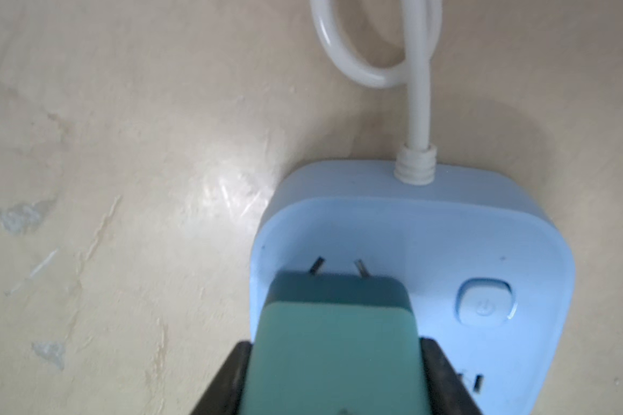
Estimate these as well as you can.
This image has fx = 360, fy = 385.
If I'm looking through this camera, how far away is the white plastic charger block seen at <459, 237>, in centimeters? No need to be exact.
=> approx. 10 cm
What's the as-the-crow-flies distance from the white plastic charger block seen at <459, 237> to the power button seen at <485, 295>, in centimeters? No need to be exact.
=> approx. 2 cm
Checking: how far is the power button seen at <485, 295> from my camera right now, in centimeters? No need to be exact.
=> approx. 11 cm
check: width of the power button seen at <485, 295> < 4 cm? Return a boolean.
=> true
